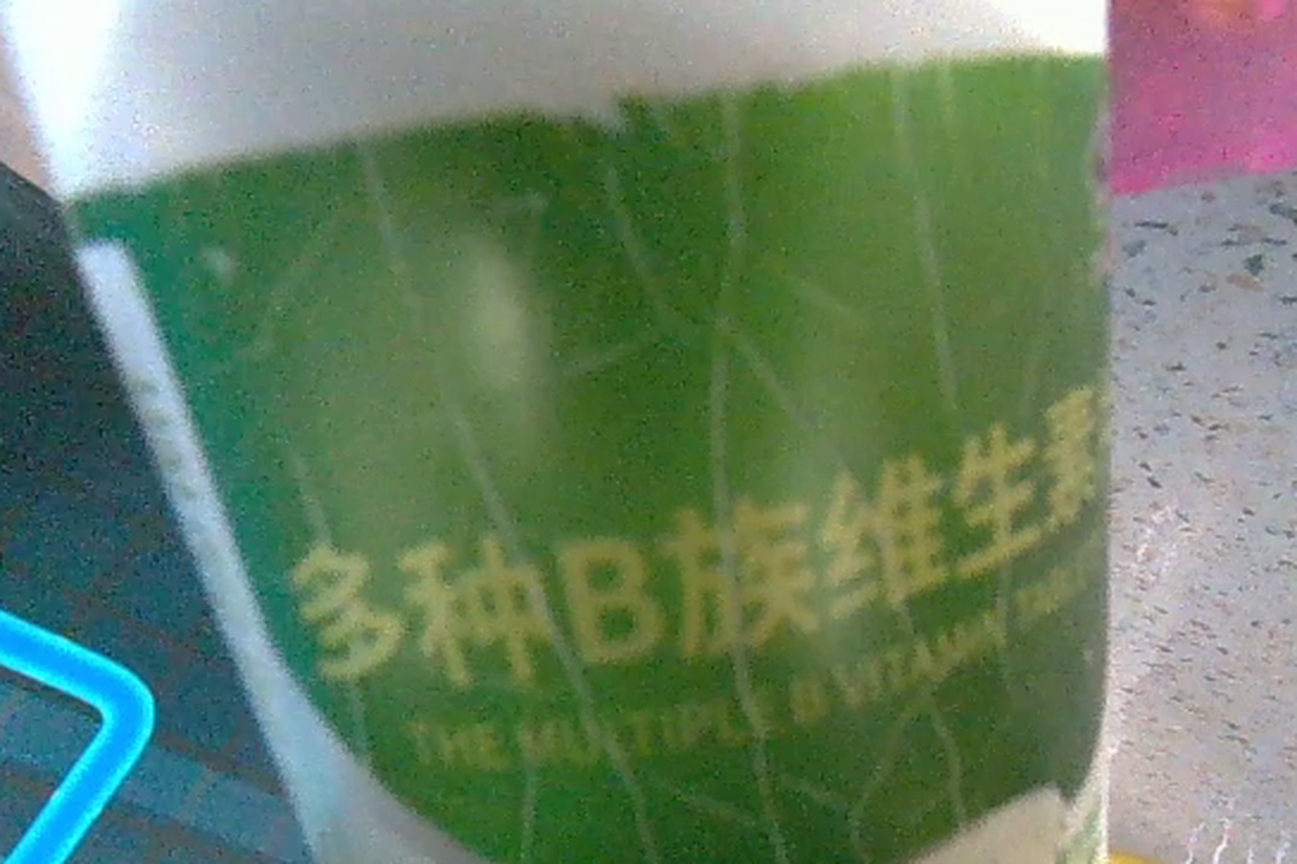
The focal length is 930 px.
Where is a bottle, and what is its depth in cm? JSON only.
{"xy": [610, 341], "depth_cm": 3.7}
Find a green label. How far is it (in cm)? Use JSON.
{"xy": [658, 448], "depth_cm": 3.8}
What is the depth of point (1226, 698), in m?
0.21
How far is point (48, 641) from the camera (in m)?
0.35
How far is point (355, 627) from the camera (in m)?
0.04
